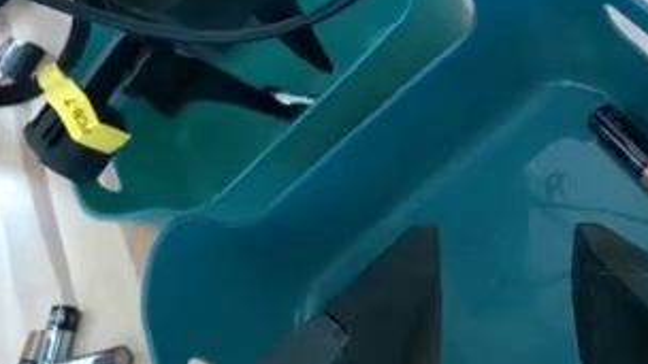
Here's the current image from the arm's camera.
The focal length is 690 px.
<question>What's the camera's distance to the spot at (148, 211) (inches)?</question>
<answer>Approximately 12.7 inches.</answer>
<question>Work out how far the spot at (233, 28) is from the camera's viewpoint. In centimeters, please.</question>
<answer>Approximately 25.7 centimeters.</answer>
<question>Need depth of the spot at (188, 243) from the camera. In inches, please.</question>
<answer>Approximately 11.3 inches.</answer>
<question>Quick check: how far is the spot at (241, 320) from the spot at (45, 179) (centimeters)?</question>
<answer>Approximately 26.5 centimeters.</answer>
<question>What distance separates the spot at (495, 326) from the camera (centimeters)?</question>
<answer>Approximately 26.7 centimeters.</answer>
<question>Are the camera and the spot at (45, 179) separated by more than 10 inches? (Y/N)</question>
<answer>Y.</answer>
